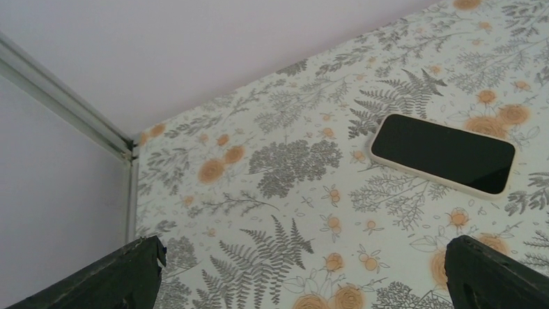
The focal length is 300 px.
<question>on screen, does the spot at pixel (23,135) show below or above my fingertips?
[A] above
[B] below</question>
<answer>A</answer>
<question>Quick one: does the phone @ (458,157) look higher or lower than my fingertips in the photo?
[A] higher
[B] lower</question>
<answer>A</answer>
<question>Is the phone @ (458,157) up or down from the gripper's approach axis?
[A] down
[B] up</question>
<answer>A</answer>
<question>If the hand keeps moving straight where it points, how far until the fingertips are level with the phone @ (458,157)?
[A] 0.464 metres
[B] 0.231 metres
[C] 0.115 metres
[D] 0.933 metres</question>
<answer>B</answer>
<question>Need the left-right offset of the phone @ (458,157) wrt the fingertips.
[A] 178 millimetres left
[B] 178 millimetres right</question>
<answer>B</answer>
